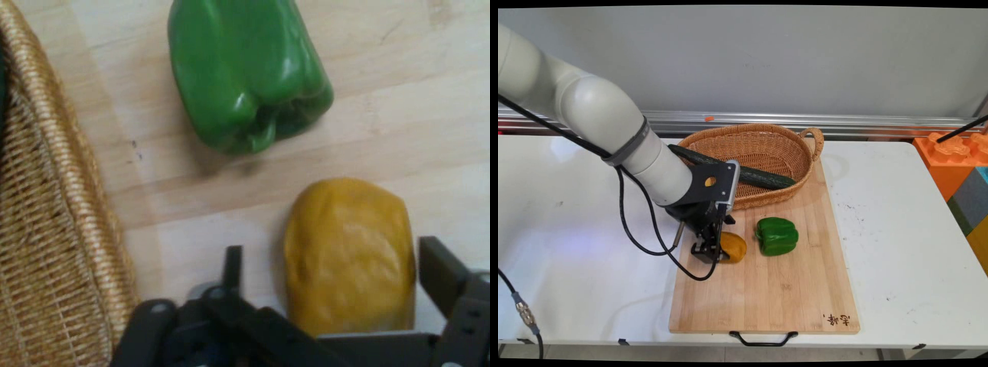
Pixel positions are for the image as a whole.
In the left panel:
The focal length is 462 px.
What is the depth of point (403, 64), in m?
0.249
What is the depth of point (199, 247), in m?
0.258
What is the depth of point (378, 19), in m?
0.253
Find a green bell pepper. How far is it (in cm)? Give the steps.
Position in the image: (245, 69)
Edge pixels: (179, 92), (308, 36)
Size in pixels = √((308 − 179)² + (92 − 36)²) = 141 px
Real size ≈ 6.2 cm
Distance = focal length × real size / size in pixels = 462 × 6.2 / 141 = 20.3 cm
